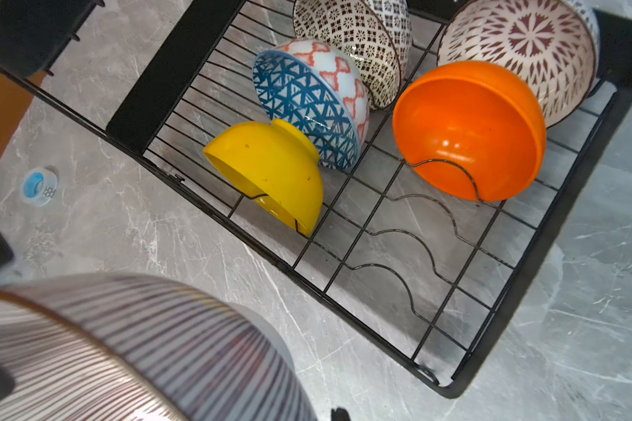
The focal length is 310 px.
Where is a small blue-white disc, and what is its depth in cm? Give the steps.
Location: (39, 185)
Edge pixels: (30, 203), (47, 168)
Size in the image = sqrt((47 - 30)**2 + (203 - 168)**2) = 39 px
Physical size ~ 5.1 cm
Distance from the camera = focal length * physical size / size in the image = 310 * 5.1 / 39 = 40.5 cm
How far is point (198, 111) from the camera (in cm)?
40.0
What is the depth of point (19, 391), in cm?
10.3
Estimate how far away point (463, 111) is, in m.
0.249
